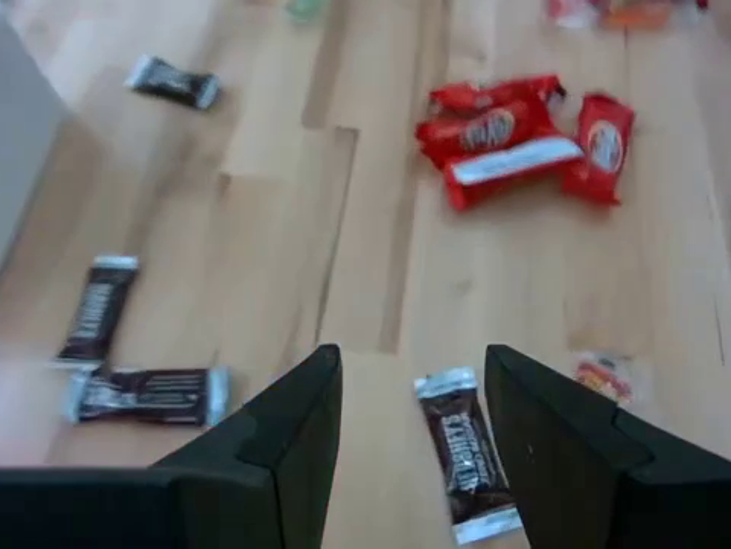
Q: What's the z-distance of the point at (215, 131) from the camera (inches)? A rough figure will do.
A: 14 in
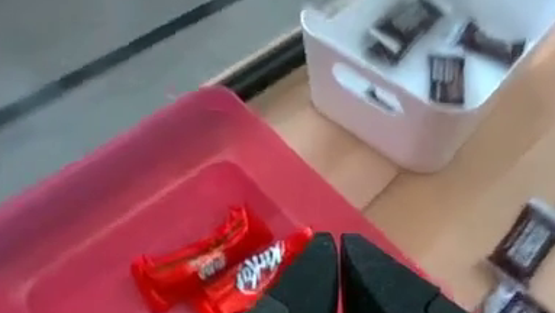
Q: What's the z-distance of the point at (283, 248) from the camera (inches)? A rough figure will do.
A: 11 in
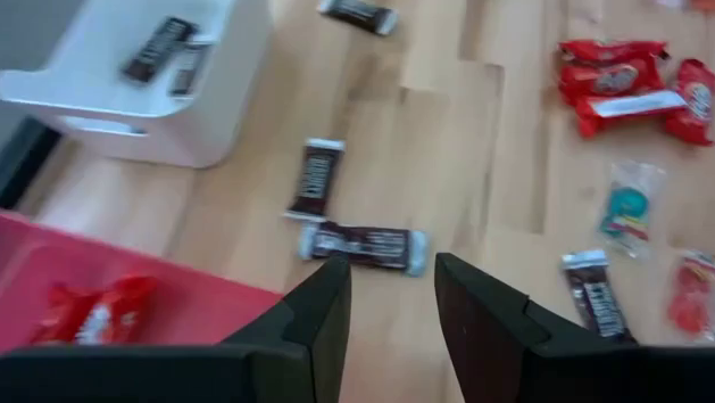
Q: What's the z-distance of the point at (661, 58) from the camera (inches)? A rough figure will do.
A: 12 in
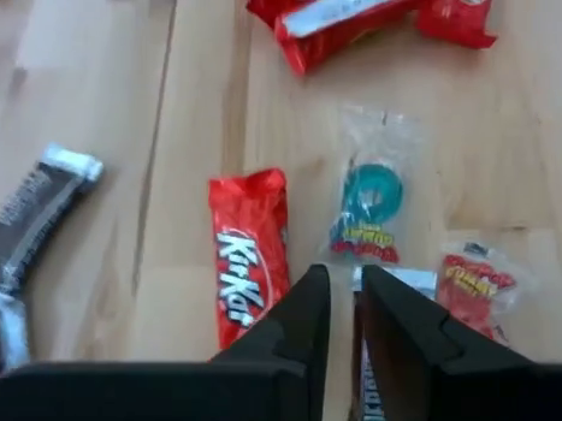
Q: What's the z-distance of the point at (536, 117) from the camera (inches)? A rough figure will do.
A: 7 in
